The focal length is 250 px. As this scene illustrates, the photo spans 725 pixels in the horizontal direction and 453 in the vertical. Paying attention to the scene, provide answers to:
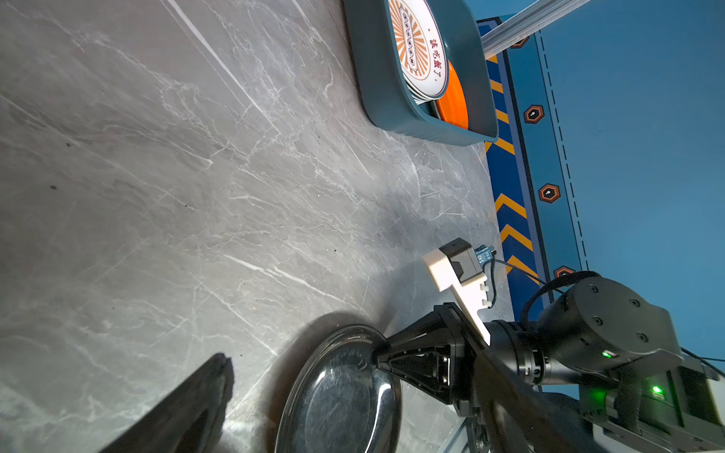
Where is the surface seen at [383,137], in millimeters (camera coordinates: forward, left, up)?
(353, -42, 111)

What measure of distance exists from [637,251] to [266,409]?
772 mm

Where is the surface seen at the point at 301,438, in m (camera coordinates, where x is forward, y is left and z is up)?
(0.205, 0.042, -0.163)

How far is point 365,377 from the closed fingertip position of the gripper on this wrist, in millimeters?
196

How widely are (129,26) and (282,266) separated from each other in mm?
187

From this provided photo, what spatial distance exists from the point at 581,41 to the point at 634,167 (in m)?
0.30

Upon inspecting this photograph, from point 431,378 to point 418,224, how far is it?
193 millimetres

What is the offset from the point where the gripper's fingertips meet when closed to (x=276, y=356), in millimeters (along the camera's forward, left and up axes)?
(111, 62, -51)

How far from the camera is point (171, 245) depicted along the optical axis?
0.17 meters

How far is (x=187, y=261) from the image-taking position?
17.2 cm

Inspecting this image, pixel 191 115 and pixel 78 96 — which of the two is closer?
pixel 78 96

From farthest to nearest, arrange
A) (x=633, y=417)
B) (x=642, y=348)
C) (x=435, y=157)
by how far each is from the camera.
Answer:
(x=435, y=157) > (x=633, y=417) > (x=642, y=348)

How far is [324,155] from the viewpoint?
272mm

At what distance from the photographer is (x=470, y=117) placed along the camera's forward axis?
528 millimetres

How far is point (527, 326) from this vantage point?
0.26 meters

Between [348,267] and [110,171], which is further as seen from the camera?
[348,267]

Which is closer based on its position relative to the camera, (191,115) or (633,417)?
(191,115)

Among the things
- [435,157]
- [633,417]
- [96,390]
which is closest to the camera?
[96,390]

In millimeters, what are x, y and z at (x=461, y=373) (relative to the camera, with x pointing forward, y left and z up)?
(243, -104, -136)

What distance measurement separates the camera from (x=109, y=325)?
0.14 metres

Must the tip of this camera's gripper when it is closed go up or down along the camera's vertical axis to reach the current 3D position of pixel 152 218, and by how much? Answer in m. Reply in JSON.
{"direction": "up", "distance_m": 0.053}

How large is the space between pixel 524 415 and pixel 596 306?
19.0cm

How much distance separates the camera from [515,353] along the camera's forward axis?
9.45 inches

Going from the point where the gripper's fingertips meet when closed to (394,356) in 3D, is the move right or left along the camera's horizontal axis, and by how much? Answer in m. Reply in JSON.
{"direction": "right", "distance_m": 0.043}

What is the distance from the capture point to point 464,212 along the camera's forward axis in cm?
51.0

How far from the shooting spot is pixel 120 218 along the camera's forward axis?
0.15 meters

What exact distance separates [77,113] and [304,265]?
173mm
